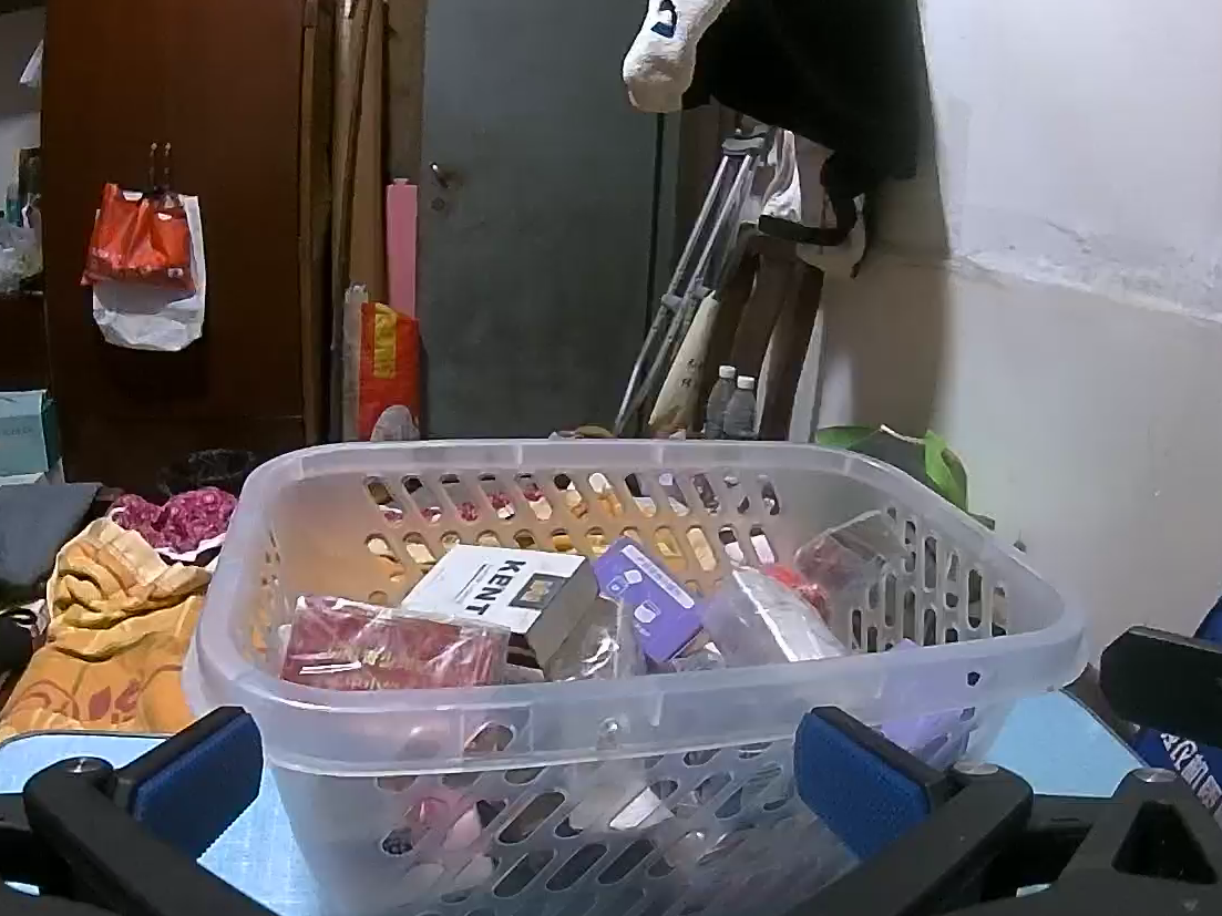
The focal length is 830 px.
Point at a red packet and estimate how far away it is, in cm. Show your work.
Position in the image: (394, 656)
Opposite edges: (279, 636), (499, 666)
Span in pixels = sqrt((499 - 279)**2 + (666 - 636)**2) = 222 px
Real span ~ 6.1 cm
Depth = focal length * real span / span in pixels = 830 * 6.1 / 222 = 22.8 cm
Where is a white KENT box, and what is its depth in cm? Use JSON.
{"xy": [500, 589], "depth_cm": 25.2}
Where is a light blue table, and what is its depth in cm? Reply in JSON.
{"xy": [1048, 733], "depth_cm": 37.7}
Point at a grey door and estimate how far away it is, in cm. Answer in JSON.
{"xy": [538, 185], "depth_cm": 235.5}
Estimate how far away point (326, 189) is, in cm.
219.1
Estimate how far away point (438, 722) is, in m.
0.182
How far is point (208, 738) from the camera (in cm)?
12.0
